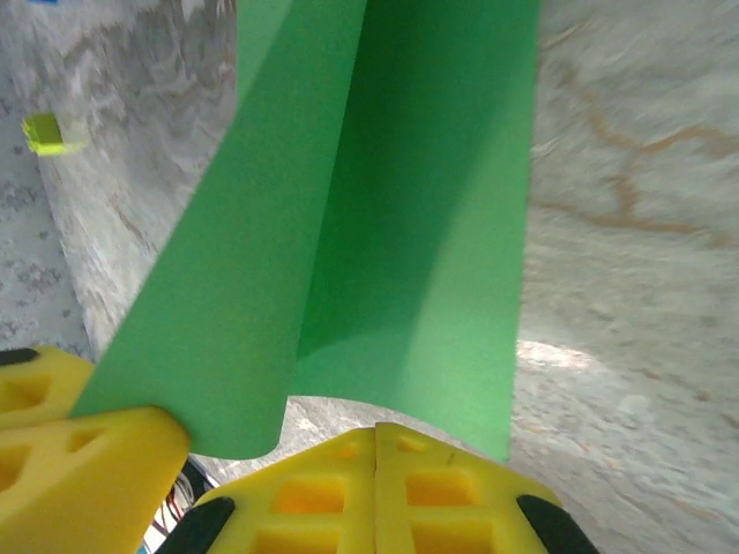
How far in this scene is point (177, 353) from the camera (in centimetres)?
9.0

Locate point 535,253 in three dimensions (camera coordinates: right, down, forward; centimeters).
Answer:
(3.8, -0.6, 10.5)

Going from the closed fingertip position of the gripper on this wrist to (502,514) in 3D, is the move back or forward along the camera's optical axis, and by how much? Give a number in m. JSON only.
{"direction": "back", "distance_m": 0.034}

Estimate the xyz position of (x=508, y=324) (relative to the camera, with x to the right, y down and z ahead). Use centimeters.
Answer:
(3.5, 1.2, 11.5)

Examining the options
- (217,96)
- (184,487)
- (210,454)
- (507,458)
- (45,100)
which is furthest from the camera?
(45,100)

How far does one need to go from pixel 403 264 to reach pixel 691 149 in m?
0.076

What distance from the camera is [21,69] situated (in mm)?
500

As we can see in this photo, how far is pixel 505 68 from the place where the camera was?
98 mm

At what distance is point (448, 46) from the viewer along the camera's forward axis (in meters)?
0.106

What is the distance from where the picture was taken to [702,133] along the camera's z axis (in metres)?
0.076

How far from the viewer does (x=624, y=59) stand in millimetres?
82

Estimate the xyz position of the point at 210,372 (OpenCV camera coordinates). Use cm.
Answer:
(-3.4, 2.0, 9.4)

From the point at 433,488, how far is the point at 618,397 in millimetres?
52

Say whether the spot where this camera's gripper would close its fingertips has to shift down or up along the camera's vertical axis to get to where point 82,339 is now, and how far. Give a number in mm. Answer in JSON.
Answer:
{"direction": "down", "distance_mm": 57}

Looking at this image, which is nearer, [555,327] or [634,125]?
[634,125]

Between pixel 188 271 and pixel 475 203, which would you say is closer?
pixel 188 271

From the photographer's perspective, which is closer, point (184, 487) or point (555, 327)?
point (555, 327)

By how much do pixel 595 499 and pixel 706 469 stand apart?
28 mm

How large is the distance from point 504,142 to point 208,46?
0.147 metres

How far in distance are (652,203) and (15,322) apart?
75.6 cm

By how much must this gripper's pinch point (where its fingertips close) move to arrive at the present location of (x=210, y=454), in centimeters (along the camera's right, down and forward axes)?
(-3.8, 0.6, 1.1)

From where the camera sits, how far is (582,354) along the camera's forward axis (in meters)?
0.102

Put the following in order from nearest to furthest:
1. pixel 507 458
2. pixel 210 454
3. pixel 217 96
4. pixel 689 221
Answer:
pixel 689 221, pixel 210 454, pixel 507 458, pixel 217 96

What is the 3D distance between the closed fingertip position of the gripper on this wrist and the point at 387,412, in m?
0.069

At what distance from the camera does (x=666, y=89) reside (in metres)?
0.078

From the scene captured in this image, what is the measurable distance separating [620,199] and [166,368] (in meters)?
0.097

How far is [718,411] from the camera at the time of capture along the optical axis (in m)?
0.085
